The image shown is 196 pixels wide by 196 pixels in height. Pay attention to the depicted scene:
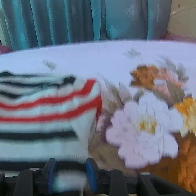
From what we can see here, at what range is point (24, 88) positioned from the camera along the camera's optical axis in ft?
0.993

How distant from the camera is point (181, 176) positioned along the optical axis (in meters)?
0.191

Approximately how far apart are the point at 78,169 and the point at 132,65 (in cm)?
33.6

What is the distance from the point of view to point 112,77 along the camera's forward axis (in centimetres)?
38.8

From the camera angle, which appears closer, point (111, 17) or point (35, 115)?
point (35, 115)

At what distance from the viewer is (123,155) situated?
0.732 ft

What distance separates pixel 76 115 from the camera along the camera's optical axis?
231 millimetres

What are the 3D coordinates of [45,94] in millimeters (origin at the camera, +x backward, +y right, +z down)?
(-270, -86, -7)

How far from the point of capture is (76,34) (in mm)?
1515

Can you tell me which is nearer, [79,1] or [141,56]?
[141,56]

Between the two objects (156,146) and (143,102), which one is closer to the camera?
(156,146)

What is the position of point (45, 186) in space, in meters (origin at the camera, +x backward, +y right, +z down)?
(-0.081, -0.029, 0.049)

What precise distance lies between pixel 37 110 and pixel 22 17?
59.33 inches

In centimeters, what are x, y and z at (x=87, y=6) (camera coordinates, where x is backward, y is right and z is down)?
(-139.1, -6.9, -85.2)

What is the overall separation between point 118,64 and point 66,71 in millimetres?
135

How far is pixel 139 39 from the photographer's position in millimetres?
1461

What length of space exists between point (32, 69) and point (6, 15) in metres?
1.357

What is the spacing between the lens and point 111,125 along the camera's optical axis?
0.271 meters

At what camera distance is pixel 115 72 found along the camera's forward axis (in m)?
0.405

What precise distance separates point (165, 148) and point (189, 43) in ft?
1.699

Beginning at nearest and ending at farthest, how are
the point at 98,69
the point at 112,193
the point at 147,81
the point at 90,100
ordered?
the point at 112,193
the point at 90,100
the point at 147,81
the point at 98,69

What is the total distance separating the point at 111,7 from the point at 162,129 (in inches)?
52.83

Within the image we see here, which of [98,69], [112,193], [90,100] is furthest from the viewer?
[98,69]
